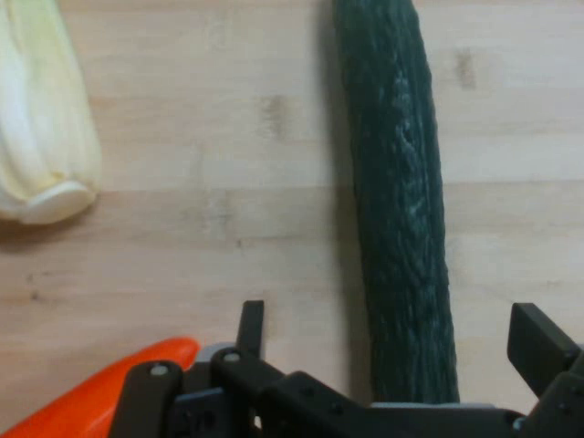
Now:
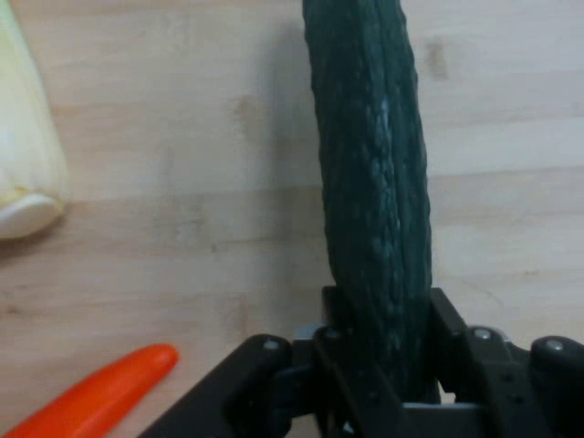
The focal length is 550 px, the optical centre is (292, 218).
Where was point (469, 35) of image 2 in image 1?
[500, 47]
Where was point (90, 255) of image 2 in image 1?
[118, 245]
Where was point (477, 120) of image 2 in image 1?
[505, 131]
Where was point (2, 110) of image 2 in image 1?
[42, 96]
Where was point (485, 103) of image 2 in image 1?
[514, 115]
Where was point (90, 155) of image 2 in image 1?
[123, 147]
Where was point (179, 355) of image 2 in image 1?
[200, 348]
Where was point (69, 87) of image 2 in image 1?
[105, 79]
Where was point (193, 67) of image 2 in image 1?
[228, 66]
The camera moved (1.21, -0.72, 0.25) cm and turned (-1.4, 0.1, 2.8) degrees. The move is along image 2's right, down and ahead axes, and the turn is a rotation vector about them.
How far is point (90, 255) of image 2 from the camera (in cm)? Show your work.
Same point in image 1: (118, 245)
Lens distortion: small
Corrected for the turn = (118, 245) rotated by (1.4, -0.1, -2.8) degrees = (118, 240)
Disparity in x = 118 - 90 = 28 px
Pixels from centre = 118 - 292 = -174 px
Depth = (focal length × move right - pixels from centre × move ahead) / disparity = (550 × 1.21 - (-174) × 0.25) / 28 = (665.5 - (-43.5)) / 28 = 709 / 28 = 25.3 cm
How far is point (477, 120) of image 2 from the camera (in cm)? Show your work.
Same point in image 1: (505, 131)
Lens distortion: small
Corrected for the turn = (505, 131) rotated by (1.4, -0.1, -2.8) degrees = (500, 107)
Disparity in x = 500 - 477 = 23 px
Pixels from centre = 500 - 292 = 208 px
Depth = (focal length × move right - pixels from centre × move ahead) / disparity = (550 × 1.21 - 208 × 0.25) / 23 = (665.5 - 52) / 23 = 613.5 / 23 = 26.7 cm
